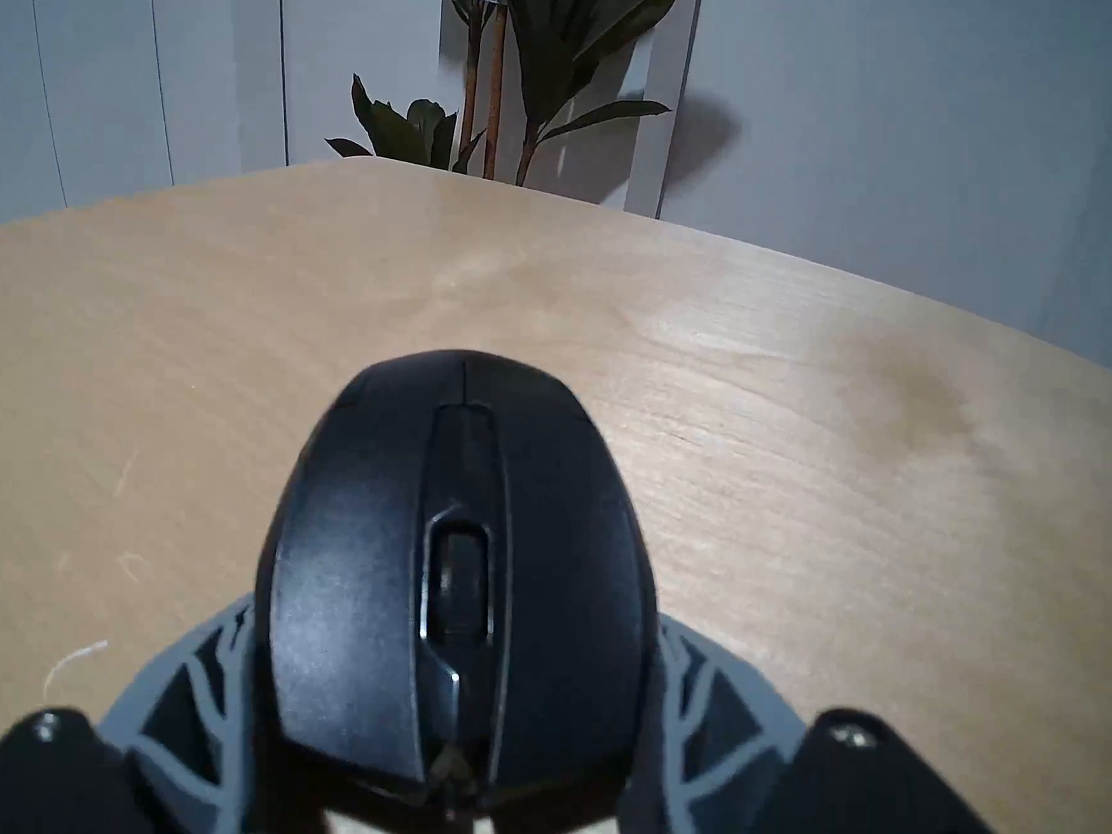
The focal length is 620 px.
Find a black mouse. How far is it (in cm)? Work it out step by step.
Location: (454, 590)
Edges: (267, 537), (656, 624)
Size in pixels = sqrt((656 - 267)**2 + (624 - 537)**2) = 399 px
True size ~ 5.9 cm
Depth = focal length * true size / size in pixels = 620 * 5.9 / 399 = 9.2 cm
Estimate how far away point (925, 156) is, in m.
0.984
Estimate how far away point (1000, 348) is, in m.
0.258
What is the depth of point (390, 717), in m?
0.077
